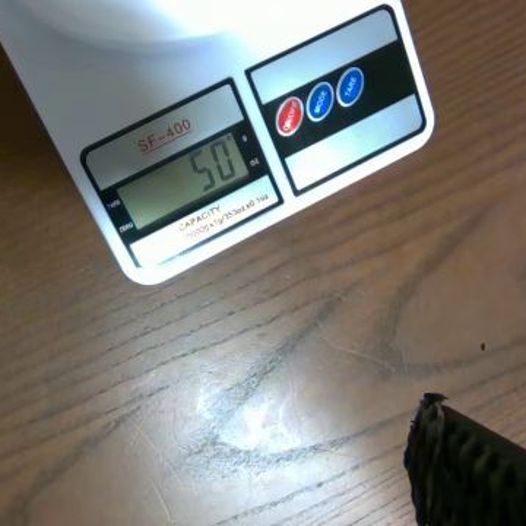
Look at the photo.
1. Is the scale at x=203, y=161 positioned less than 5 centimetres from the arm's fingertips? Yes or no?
No
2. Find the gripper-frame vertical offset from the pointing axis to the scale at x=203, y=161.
2.5 centimetres up
